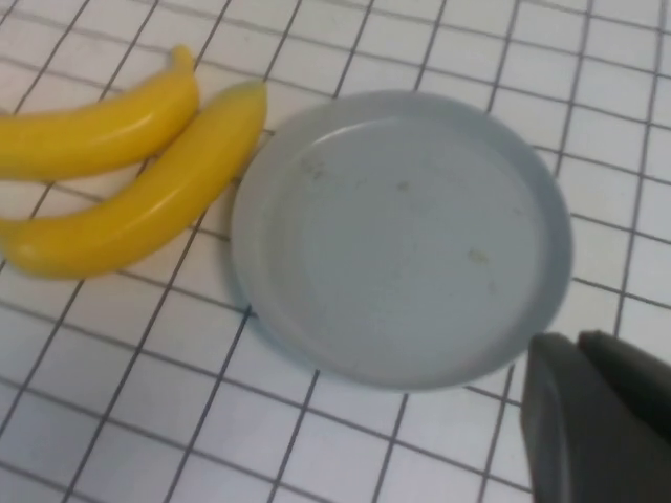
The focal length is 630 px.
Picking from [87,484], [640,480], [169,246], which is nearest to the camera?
[640,480]

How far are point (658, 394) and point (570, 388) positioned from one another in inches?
0.47

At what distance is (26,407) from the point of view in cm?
32.5

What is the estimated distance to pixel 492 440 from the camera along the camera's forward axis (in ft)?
1.022

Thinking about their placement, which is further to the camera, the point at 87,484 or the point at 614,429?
the point at 87,484

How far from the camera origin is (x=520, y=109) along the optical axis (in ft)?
1.263

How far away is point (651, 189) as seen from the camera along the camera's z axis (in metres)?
0.362

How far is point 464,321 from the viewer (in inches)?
13.02

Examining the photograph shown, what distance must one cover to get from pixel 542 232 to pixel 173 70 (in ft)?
0.778

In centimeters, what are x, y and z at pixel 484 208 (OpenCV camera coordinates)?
(8.9, -2.9, 35.5)

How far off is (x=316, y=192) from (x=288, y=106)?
0.065 meters

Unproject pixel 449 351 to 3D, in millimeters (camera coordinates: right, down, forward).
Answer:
(63, 48, 324)

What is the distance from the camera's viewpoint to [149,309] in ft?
1.121

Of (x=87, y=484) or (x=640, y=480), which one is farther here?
(x=87, y=484)

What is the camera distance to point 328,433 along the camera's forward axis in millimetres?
314

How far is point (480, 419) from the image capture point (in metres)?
0.315

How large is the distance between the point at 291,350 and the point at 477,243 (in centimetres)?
11.8

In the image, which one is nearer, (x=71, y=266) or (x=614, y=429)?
(x=614, y=429)

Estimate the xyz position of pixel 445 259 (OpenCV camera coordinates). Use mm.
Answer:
(65, 0, 344)

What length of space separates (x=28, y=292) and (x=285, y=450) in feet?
0.544

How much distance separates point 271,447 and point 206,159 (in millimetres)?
156

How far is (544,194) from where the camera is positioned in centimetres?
34.9

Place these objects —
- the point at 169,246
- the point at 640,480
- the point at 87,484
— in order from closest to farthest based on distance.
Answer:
the point at 640,480
the point at 87,484
the point at 169,246
